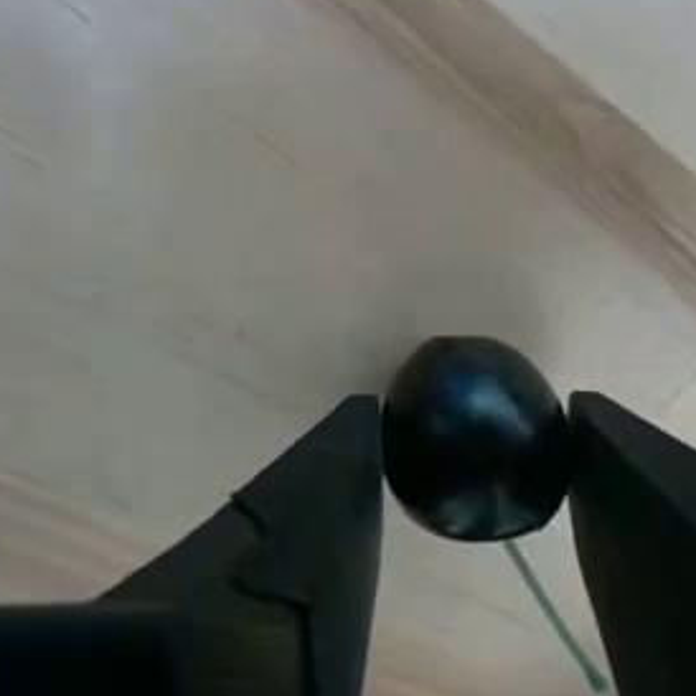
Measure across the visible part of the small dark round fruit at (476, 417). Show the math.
Actual size ≈ 2.6 cm
Edge pixels: (476, 336), (476, 542)
Size in the image = 542 − 336 = 206 px
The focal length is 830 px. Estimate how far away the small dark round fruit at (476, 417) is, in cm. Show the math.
Depth = focal length × actual size / size in the image = 830 × 2.6 / 206 = 10.5 cm
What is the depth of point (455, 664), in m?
0.140
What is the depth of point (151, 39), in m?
0.093
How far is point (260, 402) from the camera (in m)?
0.114
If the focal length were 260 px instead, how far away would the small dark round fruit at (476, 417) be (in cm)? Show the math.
Depth = focal length × actual size / size in the image = 260 × 2.6 / 206 = 3.3 cm
